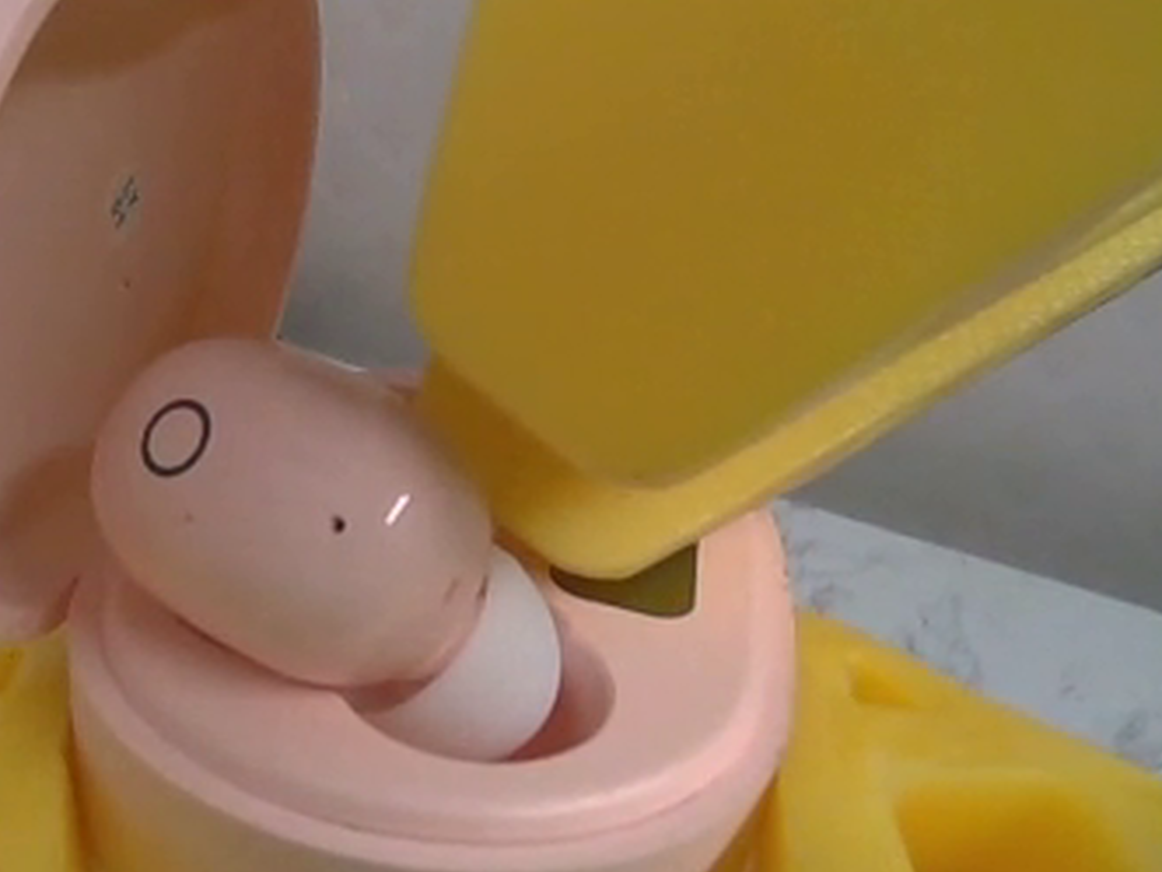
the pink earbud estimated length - 0.025 meters
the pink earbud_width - 0.014 meters
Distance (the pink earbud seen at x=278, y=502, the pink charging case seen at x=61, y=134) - 0.029 meters
